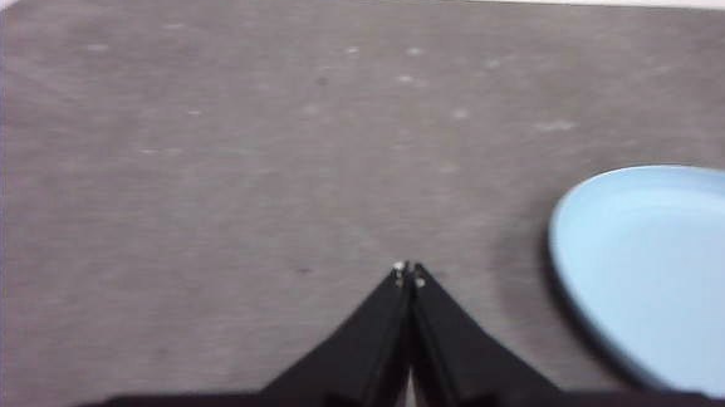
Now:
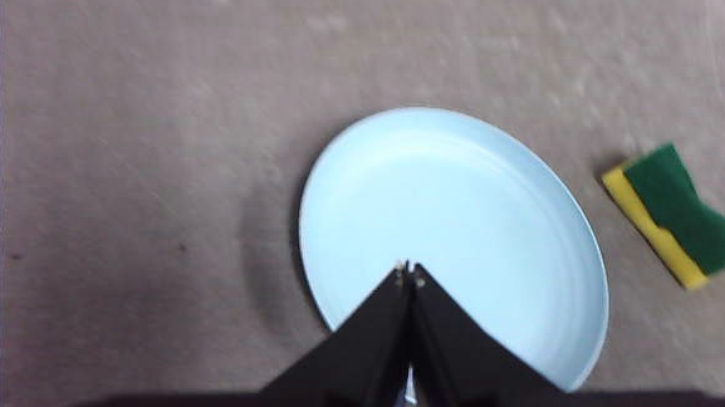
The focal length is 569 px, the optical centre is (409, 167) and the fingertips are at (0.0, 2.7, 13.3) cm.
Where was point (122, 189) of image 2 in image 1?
[388, 230]
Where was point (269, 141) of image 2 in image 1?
[512, 203]
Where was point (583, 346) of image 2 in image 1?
out of view
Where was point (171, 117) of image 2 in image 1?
[425, 186]
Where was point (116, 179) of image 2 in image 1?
[383, 223]
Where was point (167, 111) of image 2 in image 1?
[422, 182]
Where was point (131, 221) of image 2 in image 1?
[396, 253]
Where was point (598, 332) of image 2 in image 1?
out of view
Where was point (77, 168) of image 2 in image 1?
[352, 216]
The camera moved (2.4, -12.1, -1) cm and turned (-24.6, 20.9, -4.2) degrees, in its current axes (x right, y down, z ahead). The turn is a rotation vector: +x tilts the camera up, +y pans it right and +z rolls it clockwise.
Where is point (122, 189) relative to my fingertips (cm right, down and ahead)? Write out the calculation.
In image 1: (388, 230)
Lens distortion: small
Corrected for the turn = (388, 230) rotated by (24.6, -20.9, 4.2) degrees = (162, -40)
Shift in y = -40 − 189 = -229 px
Pixels from centre = -40 − 167 = -207 px
Depth = (focal length × move down − pixels from centre × move ahead) / shift = (569 × (-12.1) − (-207) × (-1)) / (-229) = (-6884.9 − 207) / (-229) = -7091.9 / (-229) = 31.0 cm
Right of the camera ≈ -15.5 cm
Down from the camera ≈ 1.1 cm
From the fingertips = (right, down, depth) − fingertips = (-15.5, 1.1, 31.0) − (0.0, 2.7, 13.3) = (-15.5, -1.6, 17.7) cm
Would closing now pinch that exact spot? no
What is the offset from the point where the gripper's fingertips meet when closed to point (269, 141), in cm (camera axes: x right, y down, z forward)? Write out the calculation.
In image 1: (512, 203)
Lens distortion: small
Corrected for the turn = (512, 203) rotated by (24.6, -20.9, 4.2) degrees = (305, -54)
Shift in y = -54 − 141 = -195 px
Pixels from centre = -54 − 167 = -221 px
Depth = (focal length × move down − pixels from centre × move ahead) / shift = (569 × (-12.1) − (-221) × (-1)) / (-195) = (-6884.9 − 221) / (-195) = -7105.9 / (-195) = 36.4 cm
Right of the camera = (x − centre x) × depth / focal length = (269 − 409) × 36.4 / 569 = -9.0 cm
Down from the camera = (y − centre y) × depth / focal length = (141 − 167) × 36.4 / 569 = -1.7 cm
From the fingertips = (right, down, depth) − fingertips = (-9.0, -1.7, 36.4) − (0.0, 2.7, 13.3) = (-9.0, -4.4, 23.1) cm
Would closing now pinch that exact spot? no
